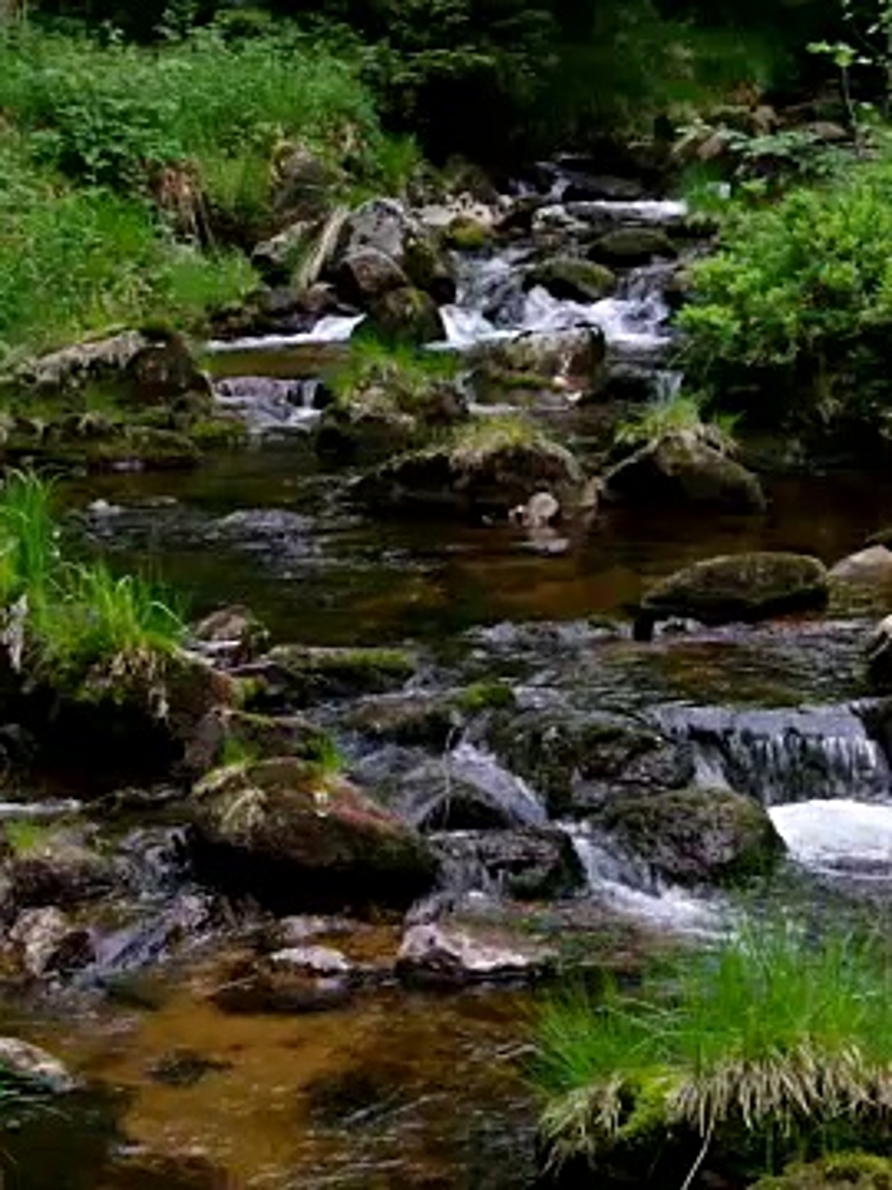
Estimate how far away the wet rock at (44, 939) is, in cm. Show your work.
Edges: (0, 946), (94, 946)
True size ≈ 33.0 cm
Size in pixels = 94 - 0 = 94 px
Focal length ≈ 1970 px
Distance = focal length * true size / size in pixels = 1970 * 33.0 / 94 = 691.6 cm
